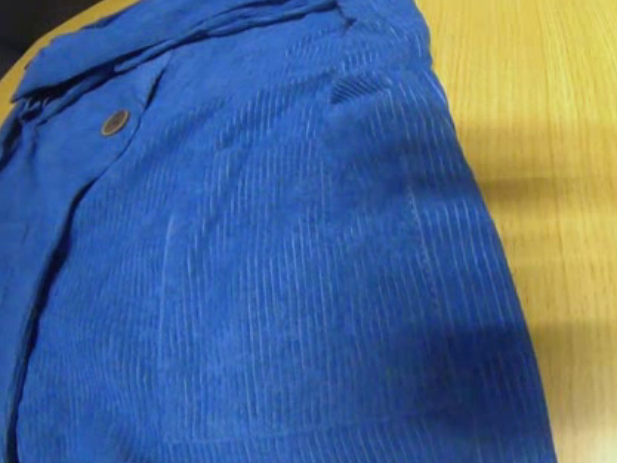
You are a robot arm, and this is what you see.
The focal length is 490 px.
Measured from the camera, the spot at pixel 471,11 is ten inches away.
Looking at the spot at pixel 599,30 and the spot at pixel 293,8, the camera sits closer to the spot at pixel 599,30.
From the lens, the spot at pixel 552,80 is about eight inches away.
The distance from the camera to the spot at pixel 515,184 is seven inches.
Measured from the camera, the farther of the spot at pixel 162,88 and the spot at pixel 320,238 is the spot at pixel 162,88.
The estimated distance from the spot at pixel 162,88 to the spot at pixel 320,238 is eight inches.
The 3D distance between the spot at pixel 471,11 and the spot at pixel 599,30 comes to three inches.
